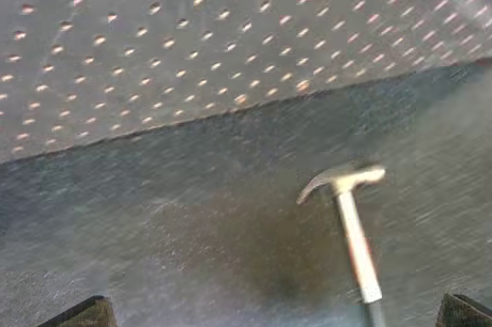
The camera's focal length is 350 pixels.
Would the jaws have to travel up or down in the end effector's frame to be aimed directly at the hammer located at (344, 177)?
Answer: down
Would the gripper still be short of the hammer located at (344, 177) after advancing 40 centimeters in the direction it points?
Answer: no
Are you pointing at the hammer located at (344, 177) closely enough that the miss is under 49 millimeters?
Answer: no
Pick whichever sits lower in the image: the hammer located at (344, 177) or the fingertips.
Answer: the fingertips
